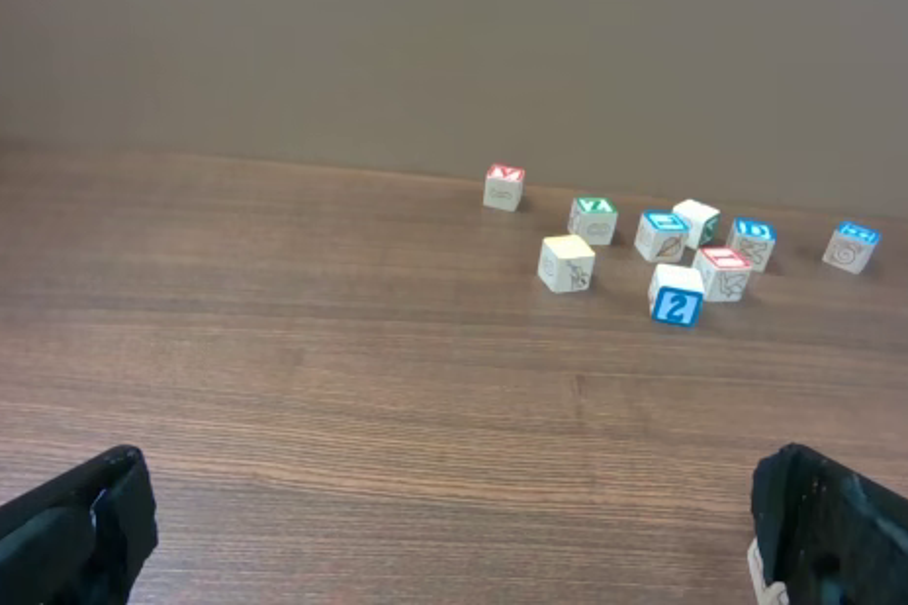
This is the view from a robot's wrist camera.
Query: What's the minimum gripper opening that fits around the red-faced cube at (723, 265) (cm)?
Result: 3.5cm.
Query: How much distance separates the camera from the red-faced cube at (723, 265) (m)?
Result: 0.461m.
